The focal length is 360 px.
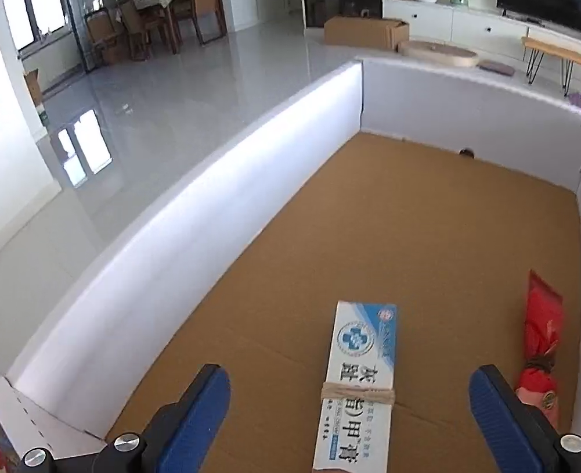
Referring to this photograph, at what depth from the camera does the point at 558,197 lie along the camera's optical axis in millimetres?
303

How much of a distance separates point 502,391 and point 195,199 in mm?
231

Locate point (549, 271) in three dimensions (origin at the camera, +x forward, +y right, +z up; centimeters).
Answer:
(24.0, 21.4, -2.5)

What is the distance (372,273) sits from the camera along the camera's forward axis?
266 mm

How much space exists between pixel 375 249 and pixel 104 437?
0.262 metres

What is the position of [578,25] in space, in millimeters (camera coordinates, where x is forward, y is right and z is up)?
(1644, 1999, 1673)

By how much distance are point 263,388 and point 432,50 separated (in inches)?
106.30

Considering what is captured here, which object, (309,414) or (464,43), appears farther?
(464,43)

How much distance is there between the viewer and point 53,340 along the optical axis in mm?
174

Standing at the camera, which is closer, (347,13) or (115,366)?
(115,366)

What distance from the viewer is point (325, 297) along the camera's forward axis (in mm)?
258

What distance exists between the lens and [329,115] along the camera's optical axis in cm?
37.4

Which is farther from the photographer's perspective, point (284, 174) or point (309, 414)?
point (284, 174)

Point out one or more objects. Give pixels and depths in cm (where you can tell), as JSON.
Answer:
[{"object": "white-walled cardboard box", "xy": [238, 196], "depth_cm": 29.5}, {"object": "blue-and-white carton", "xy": [355, 405]}]

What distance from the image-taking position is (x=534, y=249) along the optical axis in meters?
0.258

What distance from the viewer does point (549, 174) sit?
336 millimetres

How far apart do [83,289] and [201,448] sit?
157mm

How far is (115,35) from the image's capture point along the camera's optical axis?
343.3cm
